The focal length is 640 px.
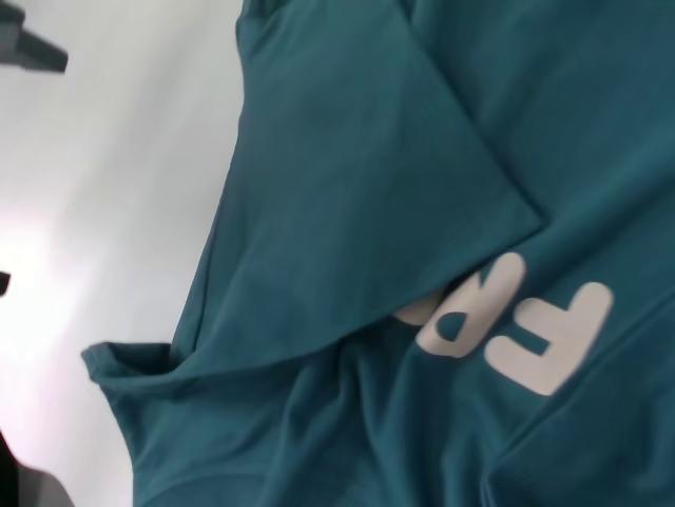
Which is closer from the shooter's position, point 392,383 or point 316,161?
point 392,383

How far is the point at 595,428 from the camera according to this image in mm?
225

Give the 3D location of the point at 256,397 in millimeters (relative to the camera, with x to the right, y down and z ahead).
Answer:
(-41, 66, 299)

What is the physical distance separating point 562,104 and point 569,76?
1.2cm

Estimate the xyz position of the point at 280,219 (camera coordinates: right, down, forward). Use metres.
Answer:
(-0.032, -0.018, 0.318)

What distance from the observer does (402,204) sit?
10.71 inches

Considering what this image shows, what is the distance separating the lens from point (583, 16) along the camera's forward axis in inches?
10.46

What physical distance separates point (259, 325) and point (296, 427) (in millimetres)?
51

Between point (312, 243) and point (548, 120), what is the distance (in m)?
0.11

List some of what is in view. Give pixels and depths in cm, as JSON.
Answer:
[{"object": "lettering", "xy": [564, 335], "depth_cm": 24.1}]

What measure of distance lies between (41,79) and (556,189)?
1.434 feet

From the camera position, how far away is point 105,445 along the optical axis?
37.4 centimetres

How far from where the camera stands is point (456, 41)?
298 mm

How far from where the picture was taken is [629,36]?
0.833 ft

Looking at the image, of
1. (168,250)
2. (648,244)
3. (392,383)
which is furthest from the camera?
(168,250)

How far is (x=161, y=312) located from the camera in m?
0.38

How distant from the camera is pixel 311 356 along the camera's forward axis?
279 millimetres
